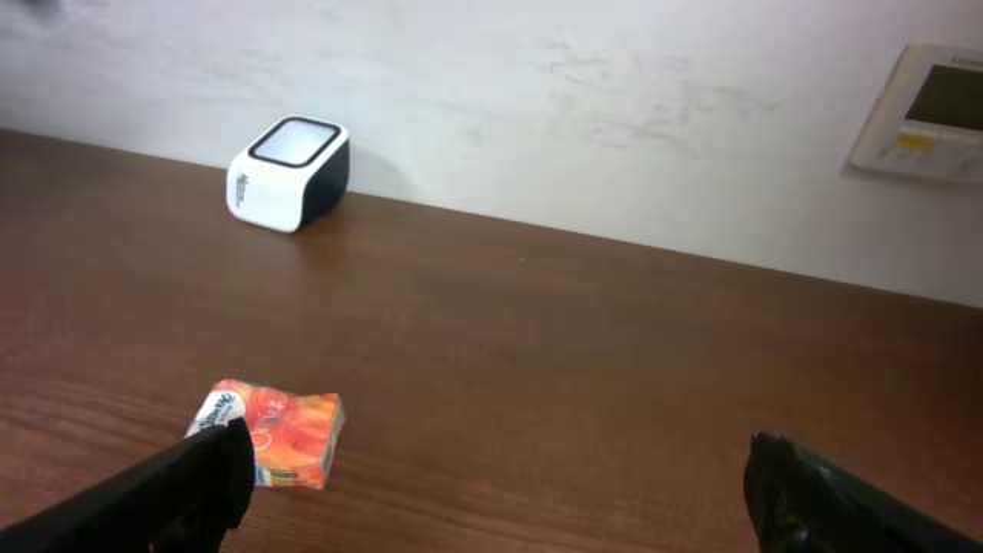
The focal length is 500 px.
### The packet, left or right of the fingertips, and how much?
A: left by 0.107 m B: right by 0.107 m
A

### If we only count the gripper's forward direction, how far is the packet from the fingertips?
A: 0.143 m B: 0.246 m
A

